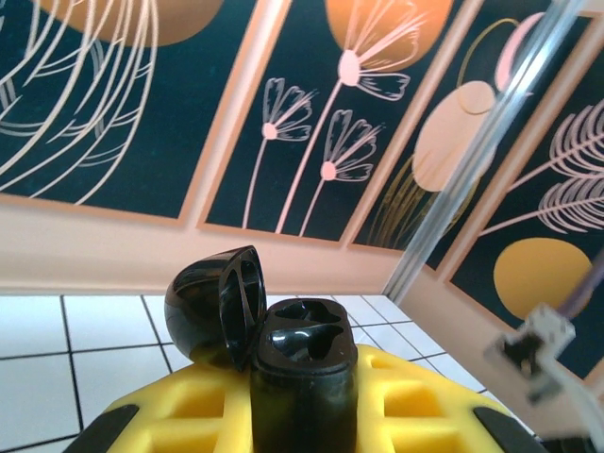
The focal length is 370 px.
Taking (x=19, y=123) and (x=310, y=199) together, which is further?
(x=310, y=199)

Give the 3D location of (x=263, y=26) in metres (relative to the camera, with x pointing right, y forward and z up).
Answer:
(-0.046, 0.472, 0.257)

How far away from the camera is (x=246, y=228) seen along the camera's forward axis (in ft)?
2.06

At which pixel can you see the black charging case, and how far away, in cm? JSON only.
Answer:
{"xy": [302, 364], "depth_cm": 6.3}

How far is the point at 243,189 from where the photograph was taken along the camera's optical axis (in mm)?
583

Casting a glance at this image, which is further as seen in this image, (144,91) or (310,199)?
(310,199)

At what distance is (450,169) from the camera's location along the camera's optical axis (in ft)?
2.85

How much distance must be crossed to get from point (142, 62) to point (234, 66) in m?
0.11

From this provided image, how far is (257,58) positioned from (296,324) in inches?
18.88

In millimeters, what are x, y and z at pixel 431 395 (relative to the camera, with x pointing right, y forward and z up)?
(23, 66, -30)

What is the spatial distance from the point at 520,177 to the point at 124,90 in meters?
0.78

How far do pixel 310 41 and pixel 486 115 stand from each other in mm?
515

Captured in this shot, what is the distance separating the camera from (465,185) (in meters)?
0.88

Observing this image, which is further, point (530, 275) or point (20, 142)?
point (530, 275)

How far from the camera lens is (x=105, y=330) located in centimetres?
44.9

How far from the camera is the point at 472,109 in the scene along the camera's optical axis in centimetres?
79.5

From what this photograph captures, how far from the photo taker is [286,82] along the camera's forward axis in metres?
0.53

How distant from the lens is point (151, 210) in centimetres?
51.6
